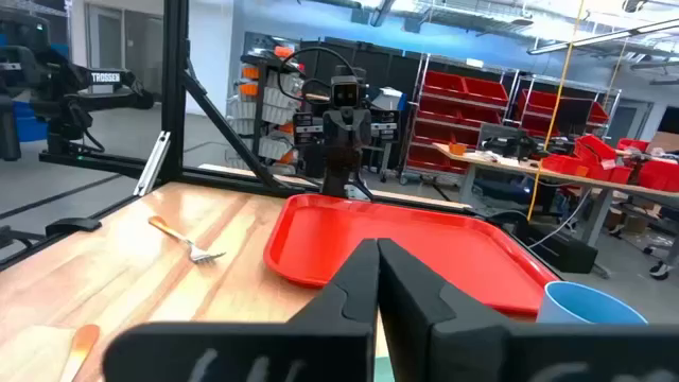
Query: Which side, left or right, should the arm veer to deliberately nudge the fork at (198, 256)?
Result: left
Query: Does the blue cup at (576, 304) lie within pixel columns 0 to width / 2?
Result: no
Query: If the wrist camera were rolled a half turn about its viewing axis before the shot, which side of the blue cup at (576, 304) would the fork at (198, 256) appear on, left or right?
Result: right
